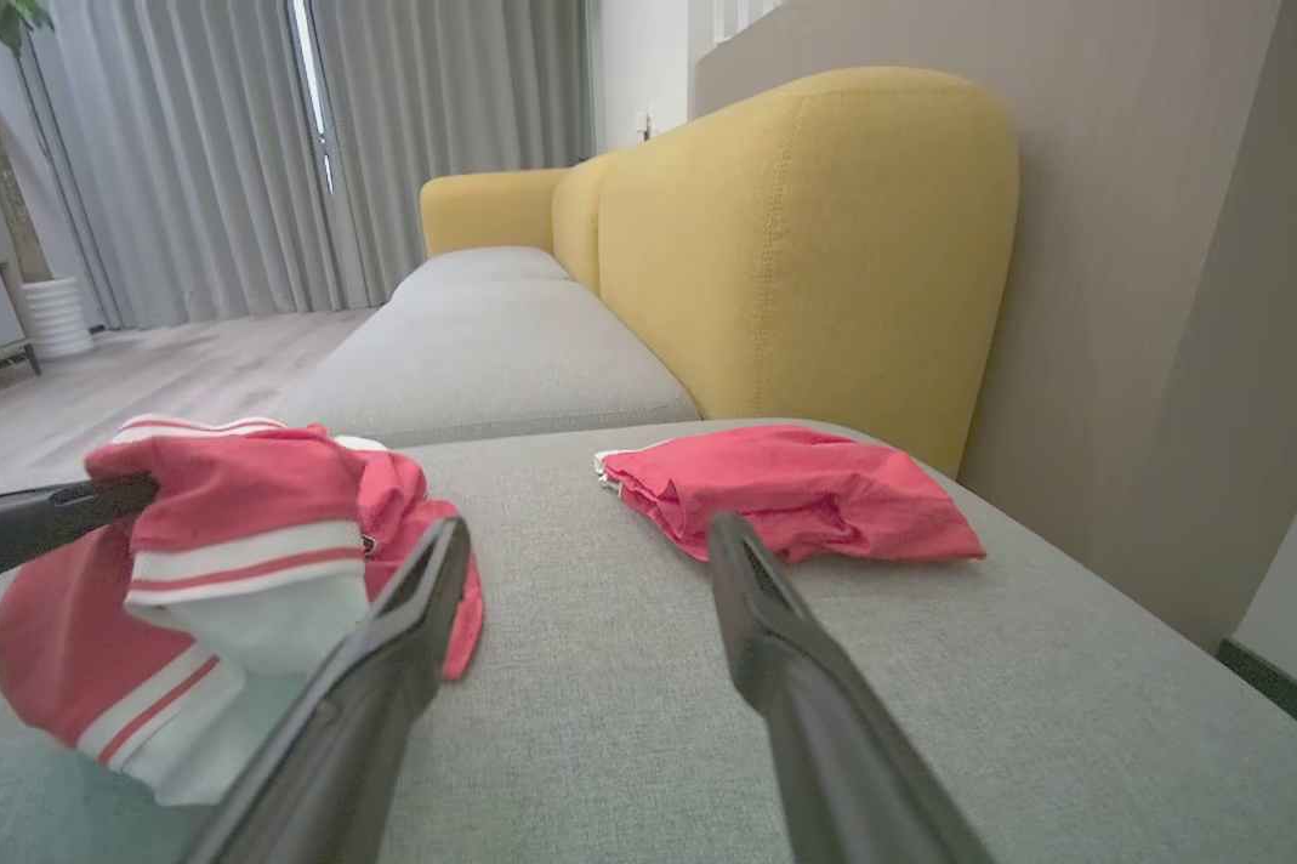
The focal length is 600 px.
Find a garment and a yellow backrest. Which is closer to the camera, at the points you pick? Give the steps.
Garment: pixel (829, 493), depth ~ 31.0 cm
Yellow backrest: pixel (807, 216), depth ~ 60.8 cm
Compare the depths: 31.0 < 60.8
Closer to the camera: garment
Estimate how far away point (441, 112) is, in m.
3.272
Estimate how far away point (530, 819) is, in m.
0.216
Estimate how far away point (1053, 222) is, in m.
0.613
